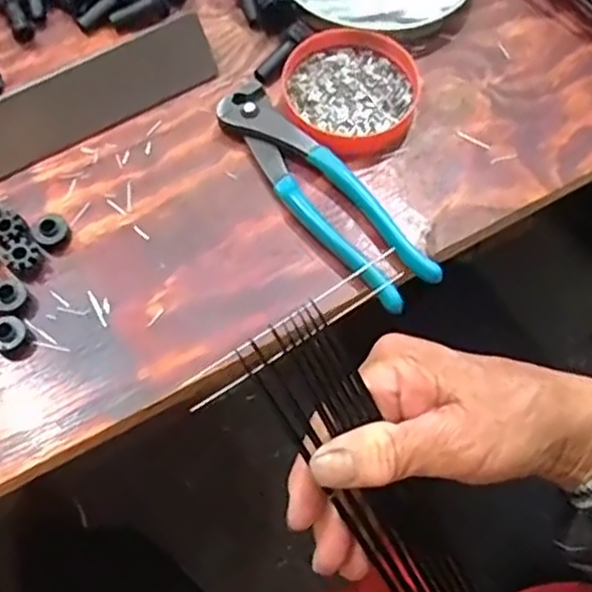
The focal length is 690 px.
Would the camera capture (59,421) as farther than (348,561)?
Yes

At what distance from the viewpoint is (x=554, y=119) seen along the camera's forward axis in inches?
17.02

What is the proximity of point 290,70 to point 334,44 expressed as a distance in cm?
3.4

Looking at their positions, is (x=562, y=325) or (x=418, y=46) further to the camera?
(x=562, y=325)

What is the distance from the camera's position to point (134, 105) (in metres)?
0.437

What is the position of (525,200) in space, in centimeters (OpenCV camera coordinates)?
(13.2, -5.4, 40.1)

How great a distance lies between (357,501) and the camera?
0.951ft

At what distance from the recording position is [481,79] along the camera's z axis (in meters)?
0.442

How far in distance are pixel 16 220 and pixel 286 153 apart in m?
0.156

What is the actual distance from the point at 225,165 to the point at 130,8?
12.9cm

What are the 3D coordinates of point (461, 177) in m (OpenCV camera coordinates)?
(0.098, -0.069, 0.413)

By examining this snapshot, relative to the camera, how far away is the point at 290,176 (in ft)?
1.315

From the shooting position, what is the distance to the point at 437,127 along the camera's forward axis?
427 mm

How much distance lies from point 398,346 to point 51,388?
0.599 ft

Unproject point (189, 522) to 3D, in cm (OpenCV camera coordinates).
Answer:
(-9.1, 19.4, 57.4)

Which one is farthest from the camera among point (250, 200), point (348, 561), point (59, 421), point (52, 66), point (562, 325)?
point (562, 325)

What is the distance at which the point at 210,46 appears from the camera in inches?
17.25

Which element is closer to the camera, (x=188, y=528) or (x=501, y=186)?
(x=501, y=186)

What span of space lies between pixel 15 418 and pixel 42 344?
0.041 meters

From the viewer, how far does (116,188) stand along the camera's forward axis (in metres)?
0.404

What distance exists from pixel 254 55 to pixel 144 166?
0.350ft

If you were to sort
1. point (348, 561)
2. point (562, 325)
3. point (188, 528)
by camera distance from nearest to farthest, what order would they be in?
point (348, 561), point (188, 528), point (562, 325)

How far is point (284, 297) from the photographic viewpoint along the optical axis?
36.9 cm
